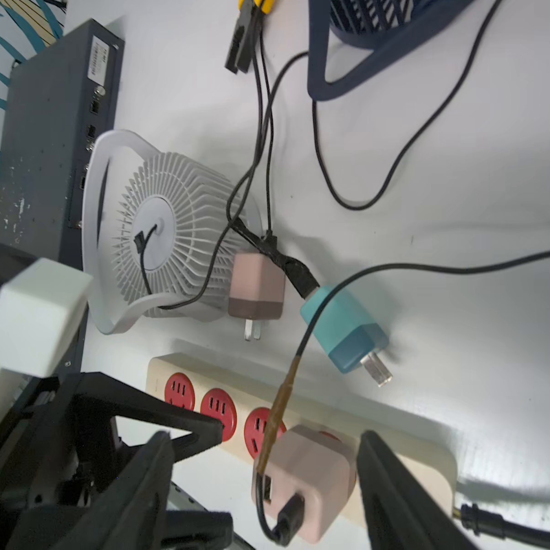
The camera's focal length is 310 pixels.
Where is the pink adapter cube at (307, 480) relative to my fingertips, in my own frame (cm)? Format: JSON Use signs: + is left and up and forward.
{"left_cm": -2, "up_cm": -6, "forward_cm": 3}

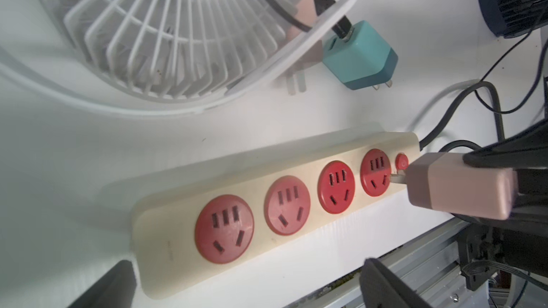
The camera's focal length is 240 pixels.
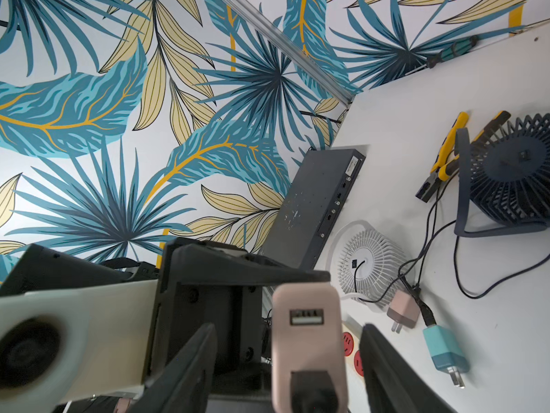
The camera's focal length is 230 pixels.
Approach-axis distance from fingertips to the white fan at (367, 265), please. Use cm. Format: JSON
{"result_cm": 27}

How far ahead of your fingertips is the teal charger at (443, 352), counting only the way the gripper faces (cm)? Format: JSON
{"result_cm": 12}

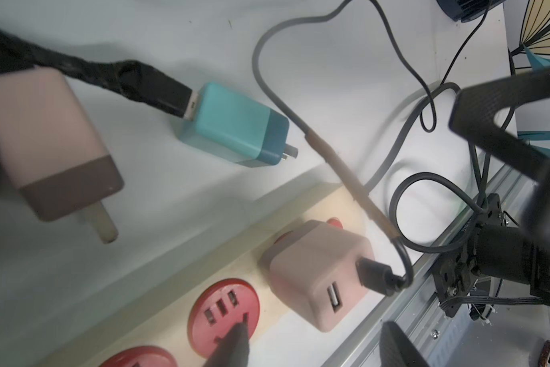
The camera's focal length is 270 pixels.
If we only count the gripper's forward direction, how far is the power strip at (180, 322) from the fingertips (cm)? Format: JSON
{"result_cm": 2}

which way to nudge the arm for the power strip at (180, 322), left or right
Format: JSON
{"result": "left"}

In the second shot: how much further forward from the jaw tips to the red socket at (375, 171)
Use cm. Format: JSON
{"result_cm": 10}

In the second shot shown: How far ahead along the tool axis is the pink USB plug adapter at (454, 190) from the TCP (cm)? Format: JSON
{"result_cm": 5}

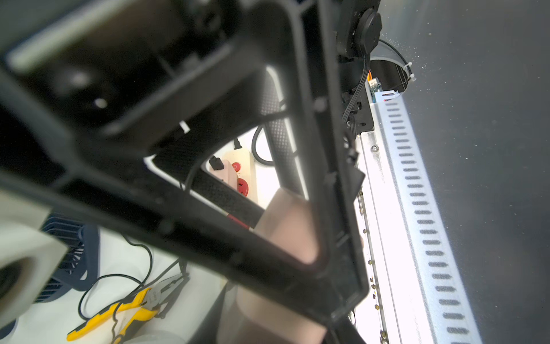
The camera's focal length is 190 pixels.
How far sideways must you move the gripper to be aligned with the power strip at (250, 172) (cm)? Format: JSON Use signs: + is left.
{"left_cm": 4}

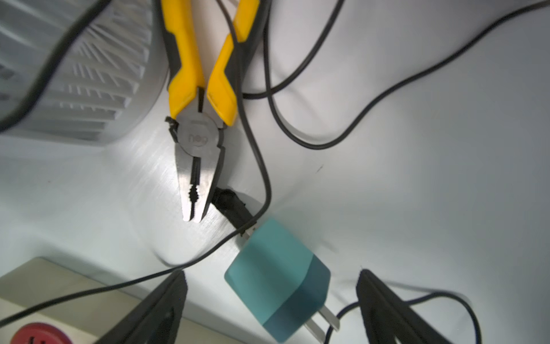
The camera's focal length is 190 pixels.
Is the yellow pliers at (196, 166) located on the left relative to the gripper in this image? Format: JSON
{"result": true}

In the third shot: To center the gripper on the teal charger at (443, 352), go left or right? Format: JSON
{"result": "right"}

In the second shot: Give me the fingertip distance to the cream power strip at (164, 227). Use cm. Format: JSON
{"result_cm": 5}

